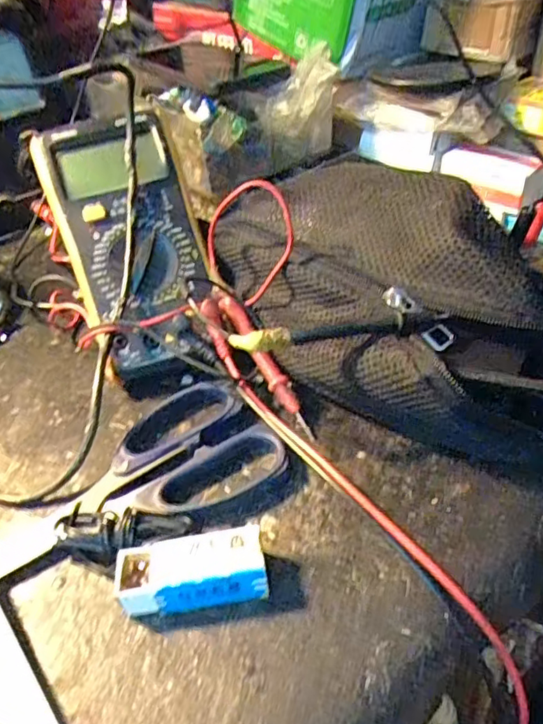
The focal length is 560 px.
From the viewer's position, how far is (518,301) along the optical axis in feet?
0.831

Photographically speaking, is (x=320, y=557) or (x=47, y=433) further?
(x=47, y=433)

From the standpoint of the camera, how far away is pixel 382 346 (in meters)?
0.260

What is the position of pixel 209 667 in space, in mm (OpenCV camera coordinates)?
(-24, 118, 217)

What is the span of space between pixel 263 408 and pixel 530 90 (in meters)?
0.335

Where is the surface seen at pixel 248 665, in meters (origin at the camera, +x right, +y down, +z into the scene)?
(-0.009, 0.117, 0.216)

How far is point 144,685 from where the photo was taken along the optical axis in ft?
0.702

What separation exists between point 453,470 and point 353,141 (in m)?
0.330

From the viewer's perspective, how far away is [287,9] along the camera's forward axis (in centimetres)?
45.4

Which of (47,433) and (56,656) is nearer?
(56,656)

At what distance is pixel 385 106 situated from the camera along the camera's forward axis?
44.1 centimetres

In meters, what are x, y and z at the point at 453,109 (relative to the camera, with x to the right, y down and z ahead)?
(0.130, -0.181, 0.398)

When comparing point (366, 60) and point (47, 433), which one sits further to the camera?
point (366, 60)

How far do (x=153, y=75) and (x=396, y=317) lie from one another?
38.1 cm

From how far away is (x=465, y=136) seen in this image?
0.413 meters

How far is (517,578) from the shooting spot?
0.809 feet

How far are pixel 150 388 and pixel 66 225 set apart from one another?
11.2cm

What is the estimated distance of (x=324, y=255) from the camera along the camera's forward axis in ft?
1.036

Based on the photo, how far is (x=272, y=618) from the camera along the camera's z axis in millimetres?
229

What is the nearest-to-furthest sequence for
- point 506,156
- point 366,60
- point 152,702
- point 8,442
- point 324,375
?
point 152,702
point 324,375
point 8,442
point 506,156
point 366,60

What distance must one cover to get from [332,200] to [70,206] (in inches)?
6.39

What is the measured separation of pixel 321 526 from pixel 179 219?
0.674ft

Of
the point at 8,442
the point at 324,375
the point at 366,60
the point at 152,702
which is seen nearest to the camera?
the point at 152,702
